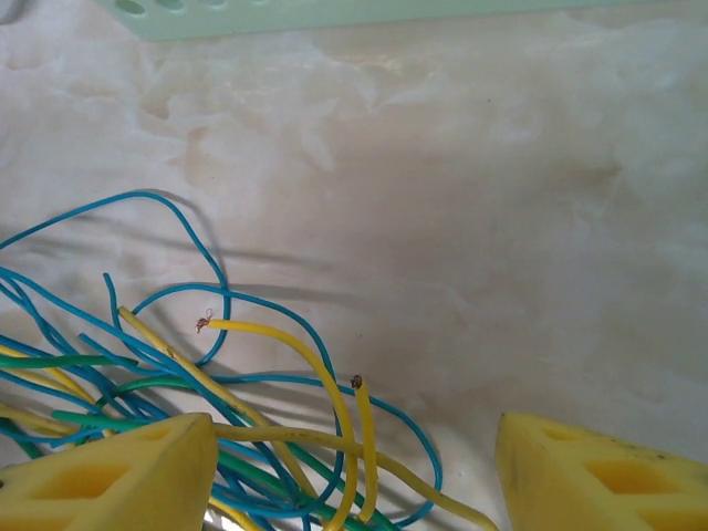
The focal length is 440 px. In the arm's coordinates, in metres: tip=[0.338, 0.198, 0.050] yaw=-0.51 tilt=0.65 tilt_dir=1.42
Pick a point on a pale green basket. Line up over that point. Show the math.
Pale green basket: pixel (153, 19)
Spot straight below the gripper: (389, 406)
Offset right in the picture ≈ -0.077 m
Offset up in the picture ≈ 0.129 m
Picture right, in the arm's axes = (cos(yaw), sin(yaw)) = (cos(-0.51), sin(-0.51)) = (0.873, -0.488)
Picture up, in the arm's axes = (-sin(yaw), cos(yaw)) = (0.488, 0.873)
Move = offset right × picture right + offset up × picture up = -0.077 × (0.873, -0.488) + 0.129 × (0.488, 0.873) = (-0.004, 0.150) m
Target = tip + move = (0.338, 0.198) + (-0.004, 0.150) = (0.334, 0.348) m
Distance to move = √((-0.004)² + 0.150²) = 0.150 m
Lined up before the move (within 0.02 m)? 0.150 ≥ 0.02, so no
